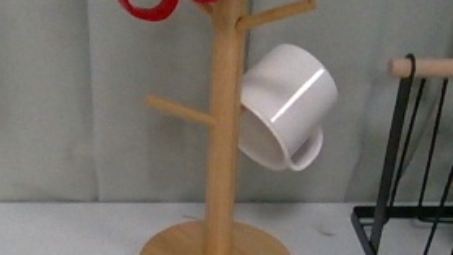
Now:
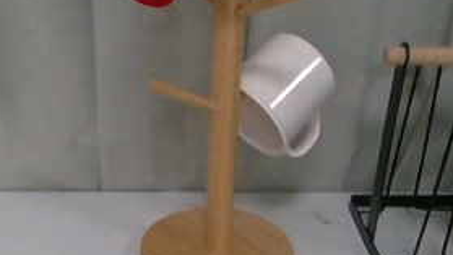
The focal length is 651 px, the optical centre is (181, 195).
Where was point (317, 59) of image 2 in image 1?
[319, 70]
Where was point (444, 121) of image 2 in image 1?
[450, 132]
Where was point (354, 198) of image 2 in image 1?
[357, 210]
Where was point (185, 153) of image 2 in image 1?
[184, 164]
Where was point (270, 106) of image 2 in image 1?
[271, 120]
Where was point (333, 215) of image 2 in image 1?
[335, 227]
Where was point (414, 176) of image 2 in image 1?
[419, 186]
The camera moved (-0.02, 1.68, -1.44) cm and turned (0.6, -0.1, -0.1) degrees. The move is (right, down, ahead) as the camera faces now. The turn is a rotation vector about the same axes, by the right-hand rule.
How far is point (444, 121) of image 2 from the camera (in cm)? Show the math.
Same point in image 1: (450, 132)
Lens distortion: small
With the camera's turn undone = (450, 132) rotated by (-0.6, 0.1, 0.1) degrees = (451, 139)
Disparity in y = 139 - 121 = 18 px
Pixels from centre = 139 - 195 = -56 px
Depth = (focal length · move down - pixels from centre · move ahead) / disparity = (651 · 1.68 - (-56) · (-1.44)) / 18 = (1093.68 - 80.64) / 18 = 1013.04 / 18 = 56.3 cm
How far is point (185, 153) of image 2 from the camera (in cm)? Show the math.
Same point in image 1: (184, 164)
Lens distortion: small
With the camera's turn undone = (184, 164) rotated by (-0.6, 0.1, 0.1) degrees = (185, 171)
Disparity in y = 171 - 153 = 18 px
Pixels from centre = 171 - 195 = -24 px
Depth = (focal length · move down - pixels from centre · move ahead) / disparity = (651 · 1.68 - (-24) · (-1.44)) / 18 = (1093.68 - 34.56) / 18 = 1059.12 / 18 = 58.8 cm
